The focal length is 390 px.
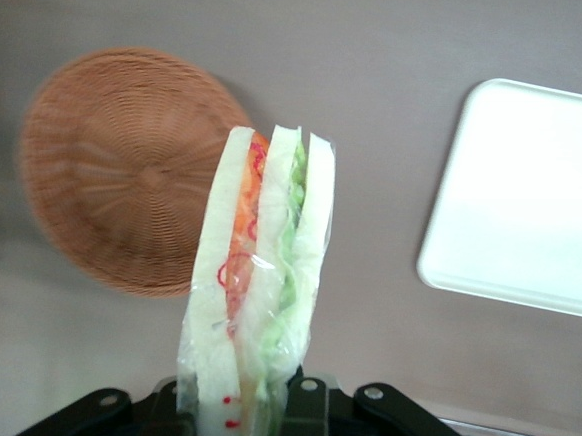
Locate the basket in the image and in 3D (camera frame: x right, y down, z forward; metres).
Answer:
(120, 171), at (-0.216, -0.059, 0.498)

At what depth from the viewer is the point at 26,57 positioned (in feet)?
1.58

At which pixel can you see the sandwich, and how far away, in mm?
[264,272], 128 mm

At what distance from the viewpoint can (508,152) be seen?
457mm

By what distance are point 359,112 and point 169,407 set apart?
1.368 feet

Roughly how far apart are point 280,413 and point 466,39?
0.46 m

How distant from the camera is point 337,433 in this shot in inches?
4.09

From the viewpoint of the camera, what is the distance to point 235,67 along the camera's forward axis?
0.46 m

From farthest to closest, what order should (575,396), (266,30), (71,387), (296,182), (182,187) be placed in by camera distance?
(71,387) → (575,396) → (182,187) → (266,30) → (296,182)

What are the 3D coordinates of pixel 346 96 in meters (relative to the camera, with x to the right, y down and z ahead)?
(0.066, -0.144, 0.460)

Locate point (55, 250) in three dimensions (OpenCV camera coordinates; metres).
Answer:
(-0.332, 0.046, 0.554)

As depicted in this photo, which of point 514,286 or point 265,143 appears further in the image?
point 514,286

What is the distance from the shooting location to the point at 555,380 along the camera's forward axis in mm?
540

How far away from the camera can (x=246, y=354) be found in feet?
0.37

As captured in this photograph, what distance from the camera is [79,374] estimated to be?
24.20 inches

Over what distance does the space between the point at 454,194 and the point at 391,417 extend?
427 millimetres

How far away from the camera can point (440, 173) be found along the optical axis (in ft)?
1.56

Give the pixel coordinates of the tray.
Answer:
[531, 196]

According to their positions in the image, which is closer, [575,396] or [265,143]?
[265,143]

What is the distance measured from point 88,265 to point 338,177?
33.8 centimetres
